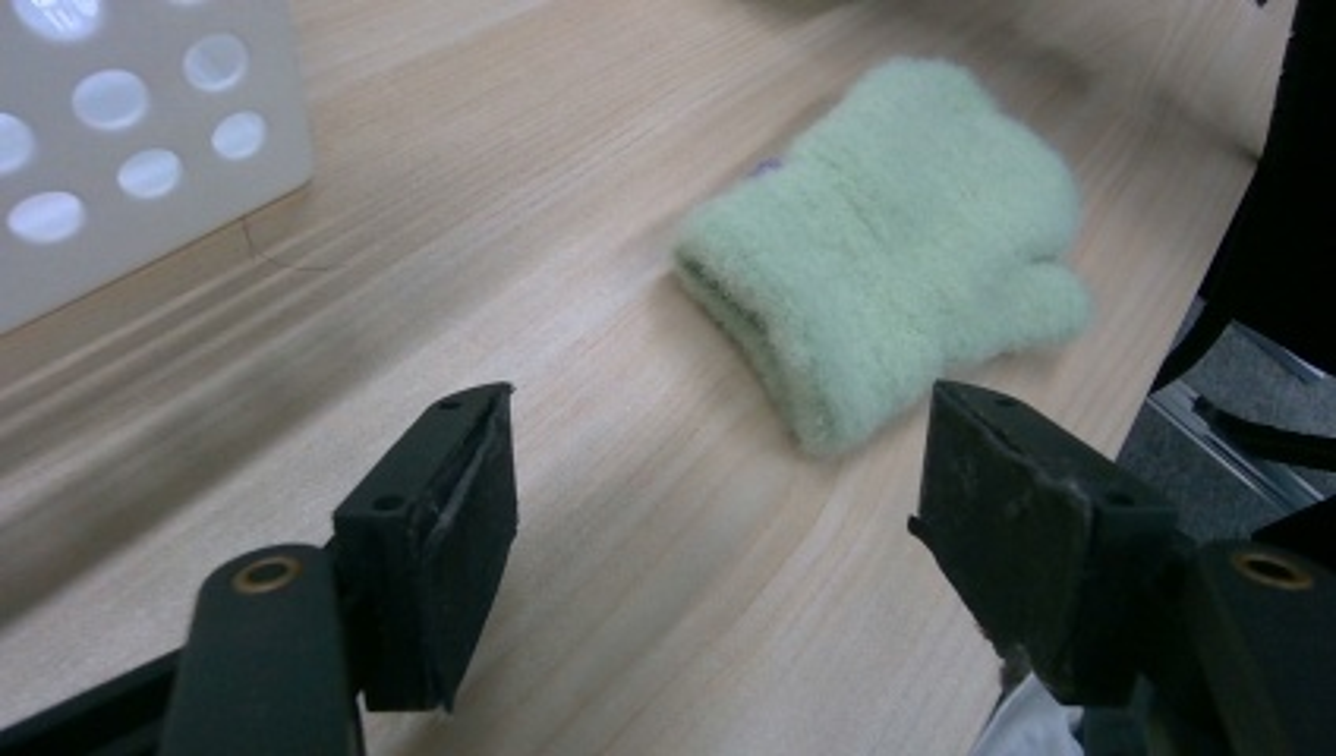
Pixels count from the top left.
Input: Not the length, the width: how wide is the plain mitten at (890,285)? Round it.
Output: roughly 7 cm
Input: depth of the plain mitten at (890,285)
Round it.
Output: roughly 15 cm
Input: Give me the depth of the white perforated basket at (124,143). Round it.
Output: roughly 10 cm
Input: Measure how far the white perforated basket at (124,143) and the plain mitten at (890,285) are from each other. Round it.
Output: roughly 14 cm
